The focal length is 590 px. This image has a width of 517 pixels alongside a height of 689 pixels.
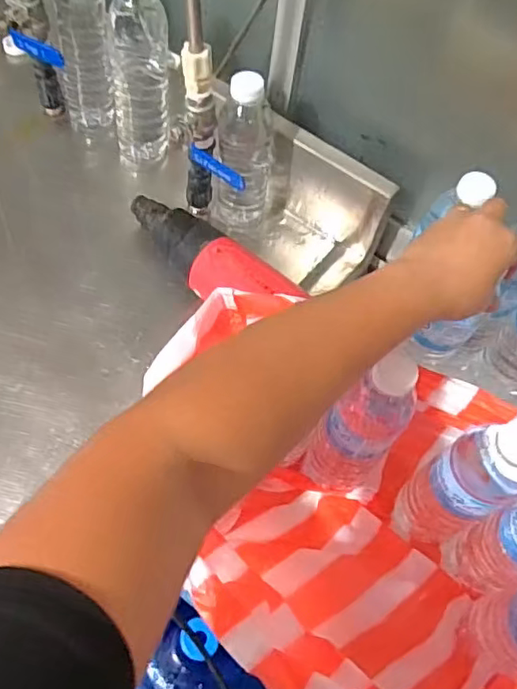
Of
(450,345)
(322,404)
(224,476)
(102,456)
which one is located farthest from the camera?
(450,345)

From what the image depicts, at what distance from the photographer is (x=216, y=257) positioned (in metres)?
0.578

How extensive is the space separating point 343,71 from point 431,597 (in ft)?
1.708

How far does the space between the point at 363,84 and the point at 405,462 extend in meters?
0.392

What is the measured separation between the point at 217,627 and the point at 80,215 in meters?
0.619

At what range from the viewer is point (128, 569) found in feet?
0.693

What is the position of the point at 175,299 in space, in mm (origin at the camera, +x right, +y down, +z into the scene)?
(-89, -48, 629)

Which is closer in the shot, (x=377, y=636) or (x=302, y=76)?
(x=377, y=636)

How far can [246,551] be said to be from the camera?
0.515 metres

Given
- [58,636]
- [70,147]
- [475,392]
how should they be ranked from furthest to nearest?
[70,147], [475,392], [58,636]

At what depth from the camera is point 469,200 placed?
0.530 m

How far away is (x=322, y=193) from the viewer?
660mm

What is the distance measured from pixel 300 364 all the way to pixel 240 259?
0.283 m

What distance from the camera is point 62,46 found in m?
0.671

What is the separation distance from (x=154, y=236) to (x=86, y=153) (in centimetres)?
25.1

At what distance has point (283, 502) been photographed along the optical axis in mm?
571

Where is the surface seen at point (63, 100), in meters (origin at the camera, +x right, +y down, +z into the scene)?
(-0.247, -0.308, 0.743)

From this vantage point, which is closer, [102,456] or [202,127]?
[102,456]

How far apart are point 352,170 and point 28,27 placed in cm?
39.4

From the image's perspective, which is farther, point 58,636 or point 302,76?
point 302,76

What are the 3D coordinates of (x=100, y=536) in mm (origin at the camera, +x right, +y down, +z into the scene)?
(-59, 72, 214)

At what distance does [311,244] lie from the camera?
2.261 feet

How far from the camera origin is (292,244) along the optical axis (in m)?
0.690
